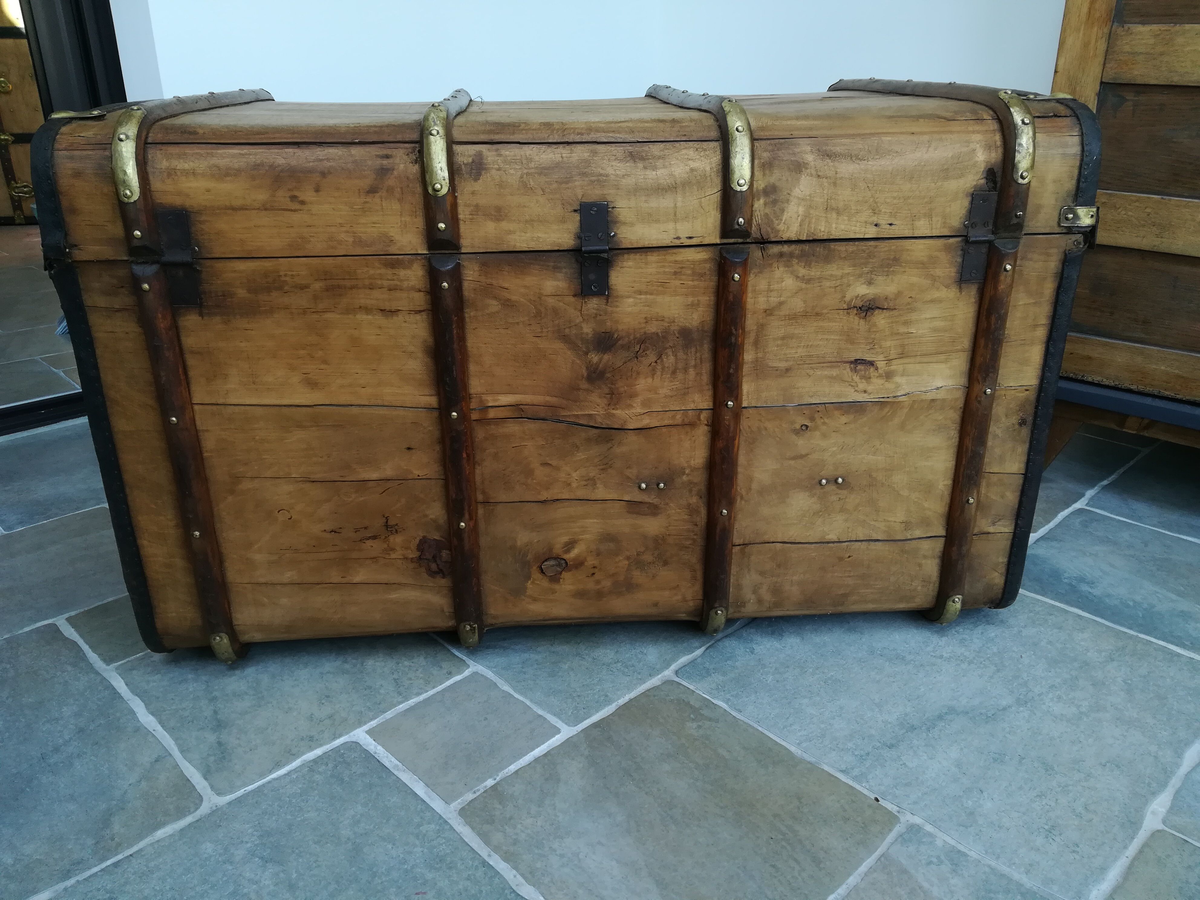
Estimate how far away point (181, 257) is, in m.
0.90
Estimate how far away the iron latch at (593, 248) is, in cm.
94.6
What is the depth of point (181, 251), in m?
0.90
